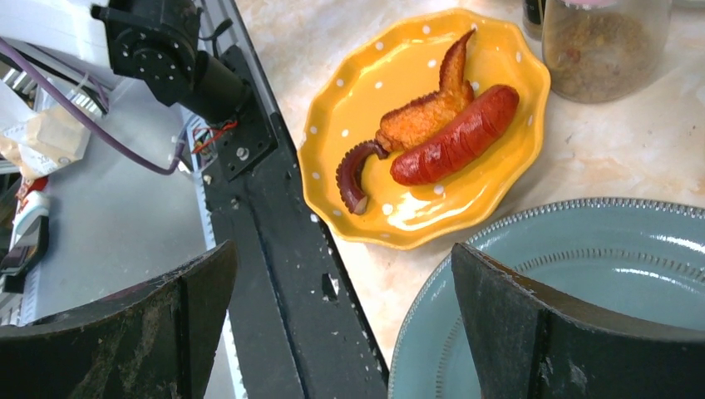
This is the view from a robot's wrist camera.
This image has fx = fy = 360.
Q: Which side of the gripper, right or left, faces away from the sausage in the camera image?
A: left
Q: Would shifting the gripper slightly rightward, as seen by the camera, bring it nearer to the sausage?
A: yes
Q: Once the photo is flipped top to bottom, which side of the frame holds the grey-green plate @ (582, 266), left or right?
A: right
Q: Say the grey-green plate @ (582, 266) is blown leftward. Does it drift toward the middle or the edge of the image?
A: the middle
